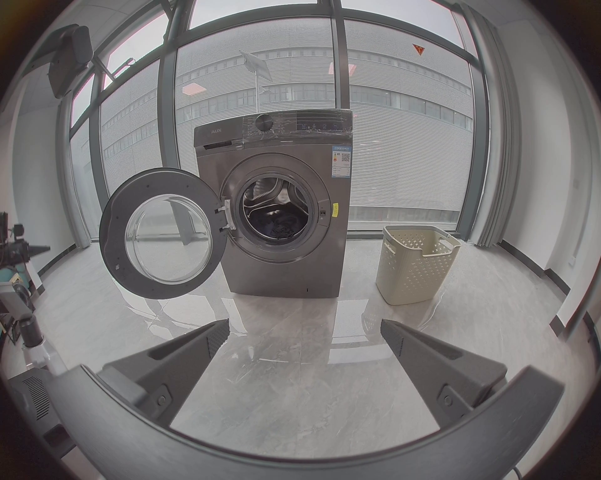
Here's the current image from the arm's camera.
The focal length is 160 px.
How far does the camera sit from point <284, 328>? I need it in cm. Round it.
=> 67 centimeters
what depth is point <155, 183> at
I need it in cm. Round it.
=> 37 centimeters
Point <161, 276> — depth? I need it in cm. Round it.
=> 43 centimeters
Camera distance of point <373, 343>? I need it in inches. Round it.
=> 23 inches
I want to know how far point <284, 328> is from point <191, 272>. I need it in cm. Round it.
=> 46 centimeters
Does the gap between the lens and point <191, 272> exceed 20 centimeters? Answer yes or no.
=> yes
